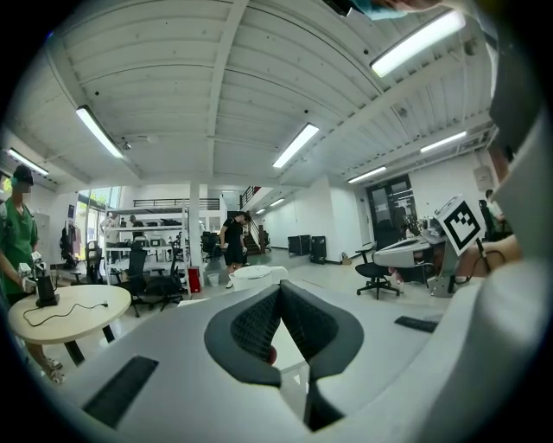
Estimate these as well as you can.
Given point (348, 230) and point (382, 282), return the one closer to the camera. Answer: point (382, 282)
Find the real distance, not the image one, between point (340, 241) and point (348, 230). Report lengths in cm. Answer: 56 cm
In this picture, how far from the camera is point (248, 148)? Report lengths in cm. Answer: 225 cm
